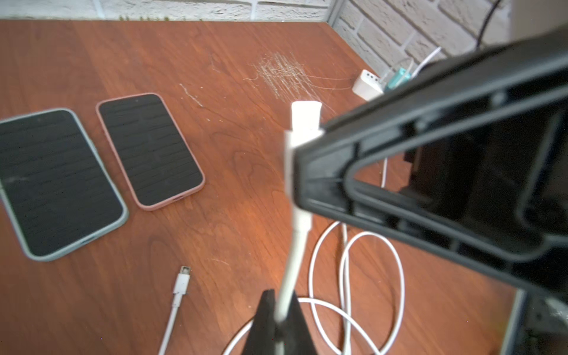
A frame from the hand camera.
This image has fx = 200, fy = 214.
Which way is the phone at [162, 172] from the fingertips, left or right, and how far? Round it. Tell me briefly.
About 14 centimetres to the left, I think.
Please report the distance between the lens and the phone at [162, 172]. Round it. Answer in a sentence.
It's 23 centimetres away.
